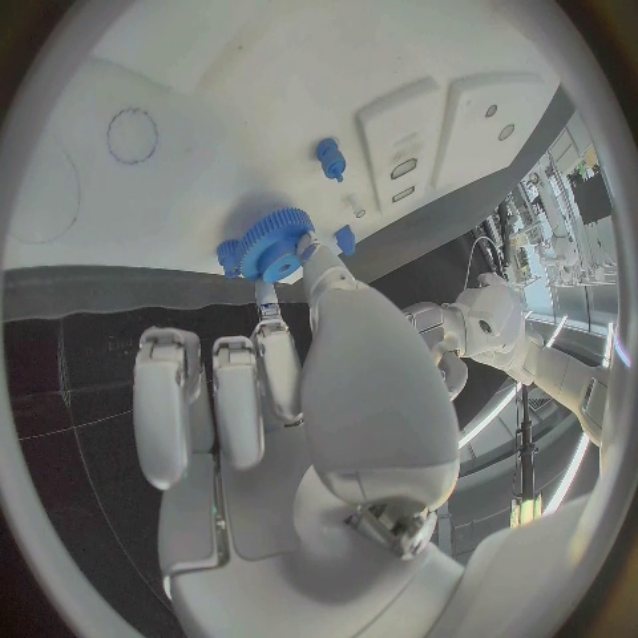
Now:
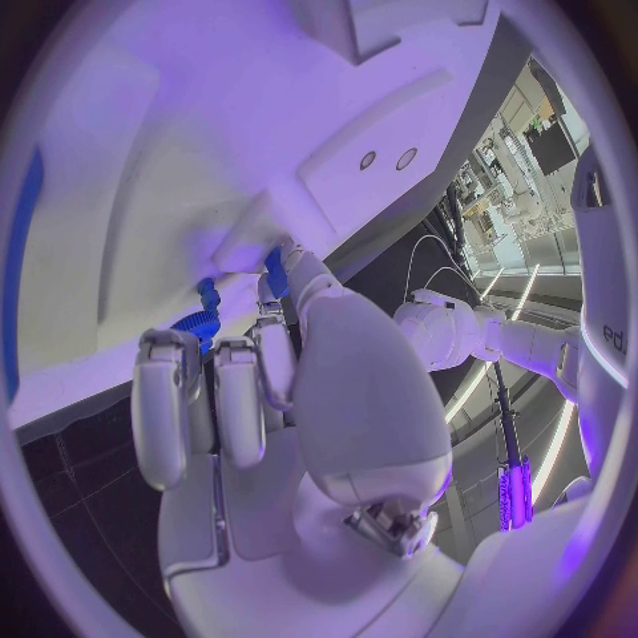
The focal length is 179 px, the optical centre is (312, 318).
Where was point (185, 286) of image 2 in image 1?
[315, 128]
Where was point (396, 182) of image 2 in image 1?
[488, 156]
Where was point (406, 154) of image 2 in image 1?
[506, 128]
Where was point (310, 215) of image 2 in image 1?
[433, 140]
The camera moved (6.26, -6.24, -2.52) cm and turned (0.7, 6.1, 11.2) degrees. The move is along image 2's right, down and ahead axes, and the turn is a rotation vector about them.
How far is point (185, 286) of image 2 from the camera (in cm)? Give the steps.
Same point in image 1: (315, 128)
Lens distortion: too large to triangulate
Depth by eye ≈ 10.2 cm
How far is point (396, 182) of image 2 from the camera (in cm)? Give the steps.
Same point in image 1: (488, 156)
Lens distortion: too large to triangulate
Depth by eye ≈ 14.9 cm
